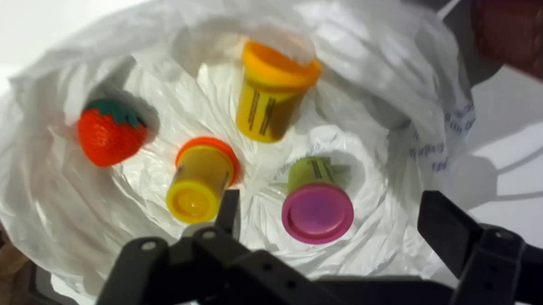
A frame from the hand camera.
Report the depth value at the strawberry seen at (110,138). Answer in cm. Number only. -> 23
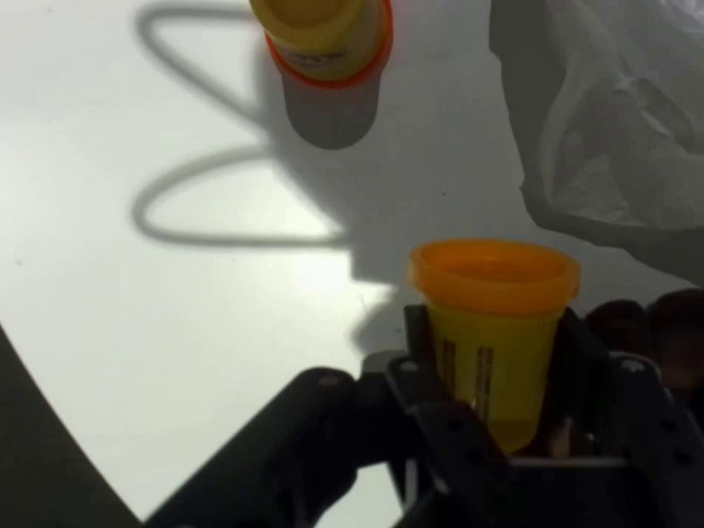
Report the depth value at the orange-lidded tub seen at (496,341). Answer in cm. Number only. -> 15
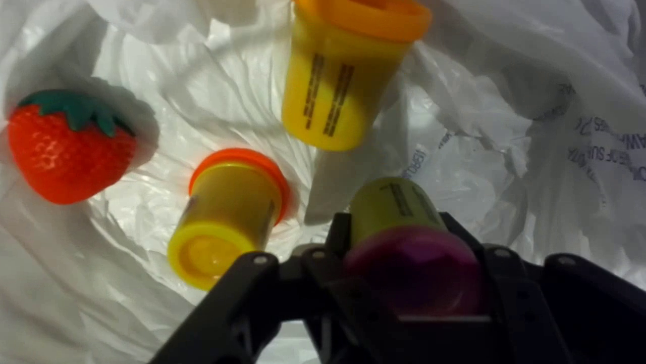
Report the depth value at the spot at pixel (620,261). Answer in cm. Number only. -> 15
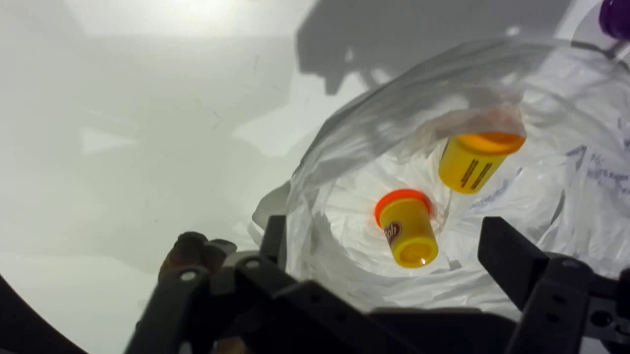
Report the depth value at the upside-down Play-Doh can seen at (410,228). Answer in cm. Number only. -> 30
